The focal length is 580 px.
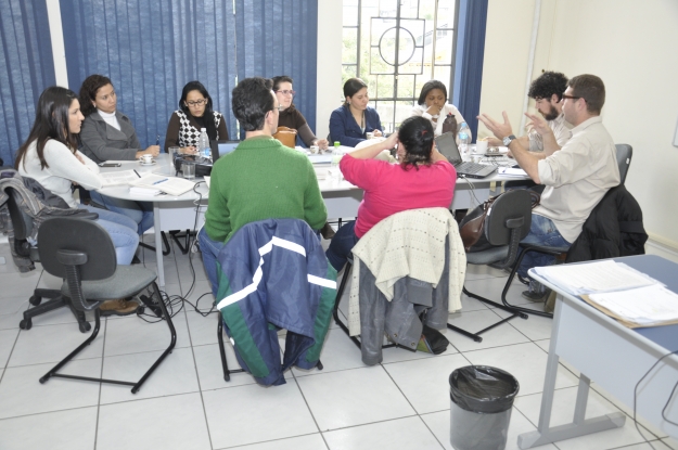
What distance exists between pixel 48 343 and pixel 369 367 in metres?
1.59

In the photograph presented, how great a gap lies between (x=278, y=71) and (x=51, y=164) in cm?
243

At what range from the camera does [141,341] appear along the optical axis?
2.89 meters

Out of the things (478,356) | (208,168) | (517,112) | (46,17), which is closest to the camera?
(478,356)

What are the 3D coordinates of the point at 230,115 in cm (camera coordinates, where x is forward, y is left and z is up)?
(484, 91, 92)

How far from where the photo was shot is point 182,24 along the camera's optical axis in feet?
14.7

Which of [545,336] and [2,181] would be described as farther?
[545,336]

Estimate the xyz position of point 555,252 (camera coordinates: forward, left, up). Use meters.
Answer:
(3.10, -1.17, -0.15)

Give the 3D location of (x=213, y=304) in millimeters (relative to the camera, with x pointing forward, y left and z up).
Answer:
(3320, 726, -457)

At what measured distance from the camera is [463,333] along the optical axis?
3018mm

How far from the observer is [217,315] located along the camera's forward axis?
3.12 metres

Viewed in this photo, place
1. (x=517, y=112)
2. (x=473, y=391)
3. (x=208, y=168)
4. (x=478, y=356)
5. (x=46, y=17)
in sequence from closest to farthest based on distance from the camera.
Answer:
1. (x=473, y=391)
2. (x=478, y=356)
3. (x=208, y=168)
4. (x=46, y=17)
5. (x=517, y=112)

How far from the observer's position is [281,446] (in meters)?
2.16

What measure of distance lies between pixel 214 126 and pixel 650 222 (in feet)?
11.1

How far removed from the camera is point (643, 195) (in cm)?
446

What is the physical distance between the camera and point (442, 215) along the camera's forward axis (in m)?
2.43

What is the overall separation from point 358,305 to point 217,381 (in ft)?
2.34

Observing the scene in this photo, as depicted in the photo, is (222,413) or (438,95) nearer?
(222,413)

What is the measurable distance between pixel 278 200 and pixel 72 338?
1417 millimetres

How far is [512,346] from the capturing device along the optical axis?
2.93 meters

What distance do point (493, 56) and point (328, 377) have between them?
13.2 feet

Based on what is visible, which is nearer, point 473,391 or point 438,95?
point 473,391

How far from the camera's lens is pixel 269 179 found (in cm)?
228
